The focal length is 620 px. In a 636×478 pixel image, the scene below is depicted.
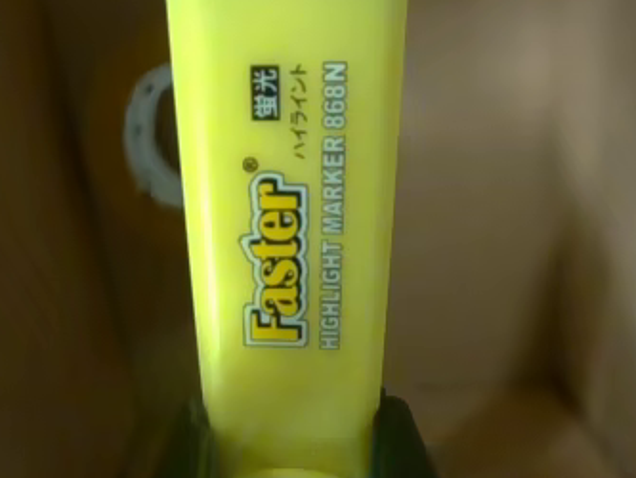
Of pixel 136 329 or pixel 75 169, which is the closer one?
pixel 75 169

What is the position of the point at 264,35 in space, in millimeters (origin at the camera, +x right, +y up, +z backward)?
(-5, 21, -62)

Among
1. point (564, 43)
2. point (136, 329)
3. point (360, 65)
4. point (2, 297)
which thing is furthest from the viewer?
point (136, 329)

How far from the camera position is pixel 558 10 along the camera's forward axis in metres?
0.161

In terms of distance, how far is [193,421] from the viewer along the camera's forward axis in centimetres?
8.2

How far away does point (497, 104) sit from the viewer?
17.0 centimetres

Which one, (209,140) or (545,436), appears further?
(545,436)

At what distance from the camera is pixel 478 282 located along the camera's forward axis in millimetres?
188

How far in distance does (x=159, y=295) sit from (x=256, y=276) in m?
0.119

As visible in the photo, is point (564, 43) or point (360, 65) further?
point (564, 43)

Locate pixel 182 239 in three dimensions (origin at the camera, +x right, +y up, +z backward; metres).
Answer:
(-0.039, 0.000, -0.176)

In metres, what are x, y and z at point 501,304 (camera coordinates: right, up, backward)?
(0.055, -0.020, -0.190)

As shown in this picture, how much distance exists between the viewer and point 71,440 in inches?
5.87

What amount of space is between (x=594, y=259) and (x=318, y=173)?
11.7 centimetres

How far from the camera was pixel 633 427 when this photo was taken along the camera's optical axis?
14.9cm

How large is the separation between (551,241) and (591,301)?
24 mm

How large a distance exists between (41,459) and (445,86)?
0.440 ft

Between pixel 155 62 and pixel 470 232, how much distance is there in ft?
0.328

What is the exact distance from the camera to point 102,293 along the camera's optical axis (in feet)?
0.589

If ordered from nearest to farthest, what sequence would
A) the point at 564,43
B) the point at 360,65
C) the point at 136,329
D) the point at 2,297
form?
the point at 360,65, the point at 2,297, the point at 564,43, the point at 136,329

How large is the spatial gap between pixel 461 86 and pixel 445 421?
9.9 cm

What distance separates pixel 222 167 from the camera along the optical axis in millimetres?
67

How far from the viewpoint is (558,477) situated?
16.1 centimetres
